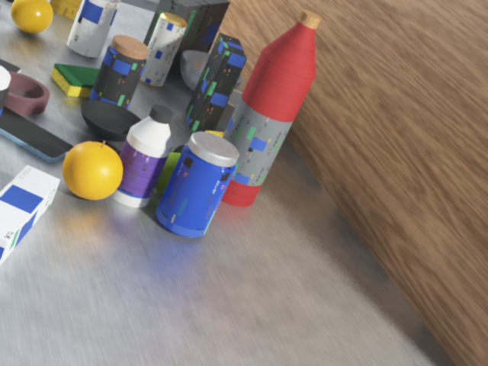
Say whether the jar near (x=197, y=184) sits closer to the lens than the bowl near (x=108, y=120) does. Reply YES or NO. YES
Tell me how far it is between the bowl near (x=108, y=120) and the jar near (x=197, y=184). 32 cm
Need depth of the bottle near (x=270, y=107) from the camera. 126 cm
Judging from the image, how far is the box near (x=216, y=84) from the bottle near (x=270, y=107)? 23 cm
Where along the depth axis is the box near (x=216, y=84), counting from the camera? 147 cm
